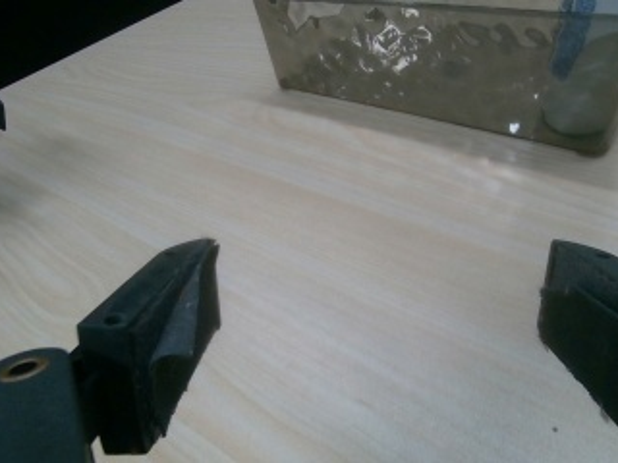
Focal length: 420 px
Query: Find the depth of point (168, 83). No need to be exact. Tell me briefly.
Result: Somewhere near 0.42 m.
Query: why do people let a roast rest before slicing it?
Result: resting lets the juices settle back into the meat so it stays moist when cut.
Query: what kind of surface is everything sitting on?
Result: a light wood-grain tabletop
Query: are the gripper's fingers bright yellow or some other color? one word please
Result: black
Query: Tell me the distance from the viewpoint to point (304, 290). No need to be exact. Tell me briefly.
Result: Maybe 0.21 m.
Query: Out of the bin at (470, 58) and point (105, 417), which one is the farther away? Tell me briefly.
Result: The bin at (470, 58) lies farther out.
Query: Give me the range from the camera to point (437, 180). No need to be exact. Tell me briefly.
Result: Looks like 0.24 m.
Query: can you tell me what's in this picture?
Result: two dark gripper fingers reach over a pale tabletop, with a see-through brownish container near the top right.
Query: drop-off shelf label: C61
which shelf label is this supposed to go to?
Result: it should go to shelf C61.
